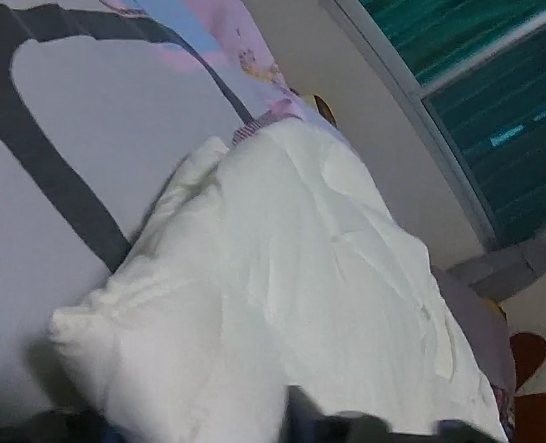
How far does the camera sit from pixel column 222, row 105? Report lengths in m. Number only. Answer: 0.338
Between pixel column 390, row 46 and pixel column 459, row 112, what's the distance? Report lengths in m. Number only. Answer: 0.357
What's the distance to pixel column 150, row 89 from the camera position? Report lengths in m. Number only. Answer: 0.256
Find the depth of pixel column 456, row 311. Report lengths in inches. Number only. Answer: 60.8
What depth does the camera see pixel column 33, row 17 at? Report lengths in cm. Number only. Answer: 19.5
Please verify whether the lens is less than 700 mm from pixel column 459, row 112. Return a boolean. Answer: false
